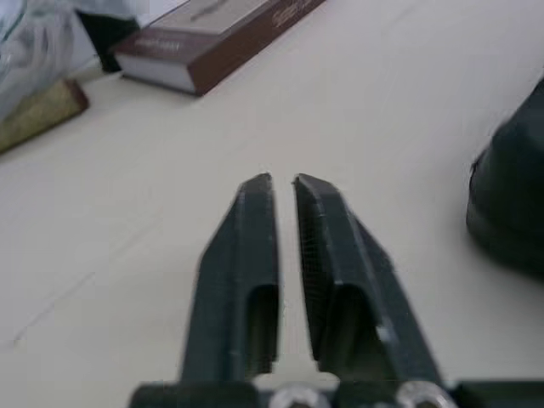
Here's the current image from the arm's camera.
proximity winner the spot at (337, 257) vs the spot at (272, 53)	The spot at (337, 257).
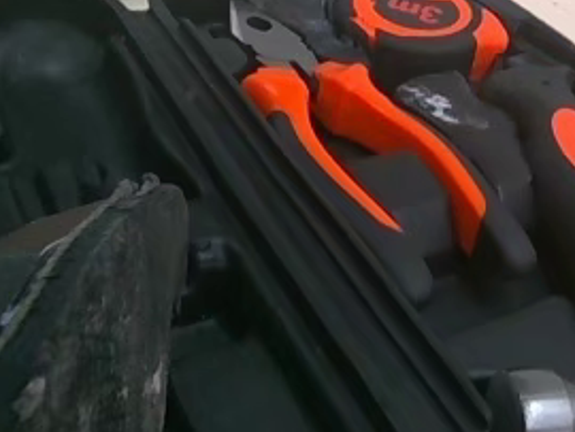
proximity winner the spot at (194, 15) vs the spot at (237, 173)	The spot at (237, 173).
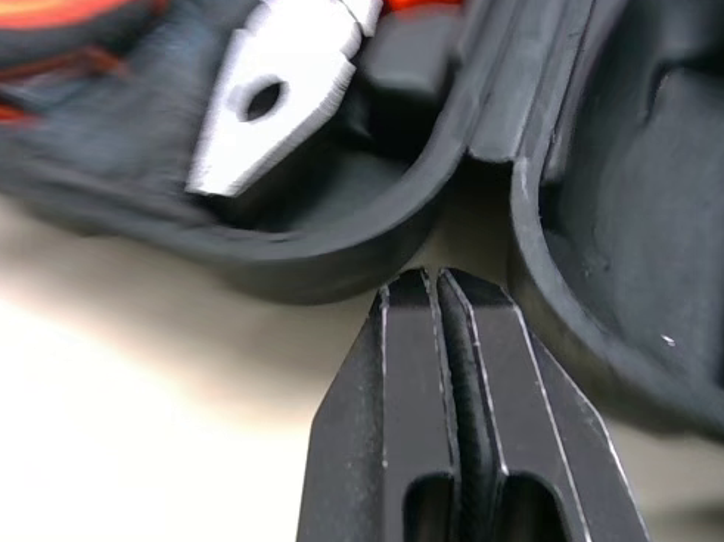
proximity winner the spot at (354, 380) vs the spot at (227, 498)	The spot at (354, 380).
